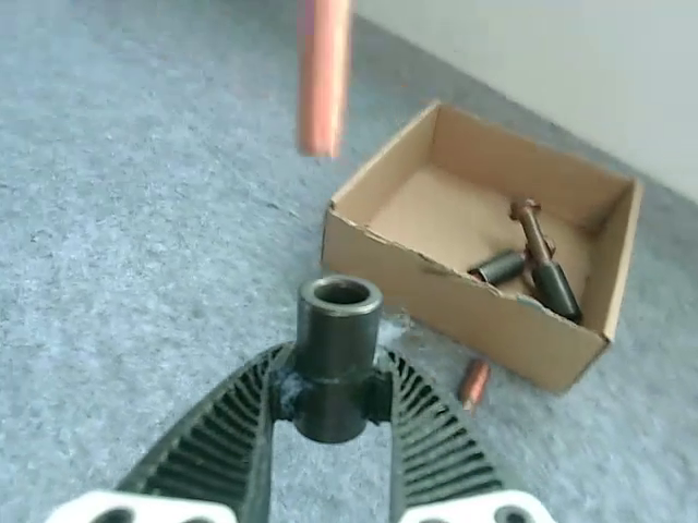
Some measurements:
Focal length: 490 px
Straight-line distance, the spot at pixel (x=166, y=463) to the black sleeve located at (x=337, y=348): 3.7 cm.
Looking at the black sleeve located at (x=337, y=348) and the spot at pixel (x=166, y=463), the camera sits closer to the spot at pixel (x=166, y=463).
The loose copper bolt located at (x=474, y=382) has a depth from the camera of 24.7 cm.
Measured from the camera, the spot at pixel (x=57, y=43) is 44.0 cm away.
